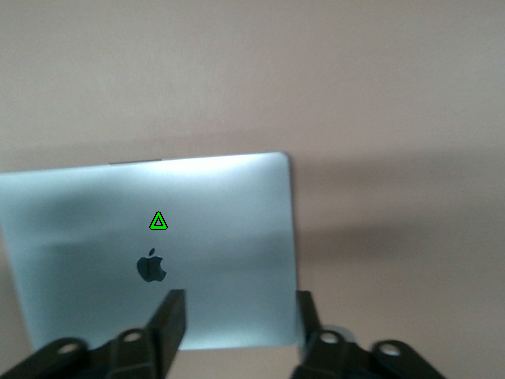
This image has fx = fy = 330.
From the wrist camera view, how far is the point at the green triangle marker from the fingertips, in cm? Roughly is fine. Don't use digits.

twenty centimetres

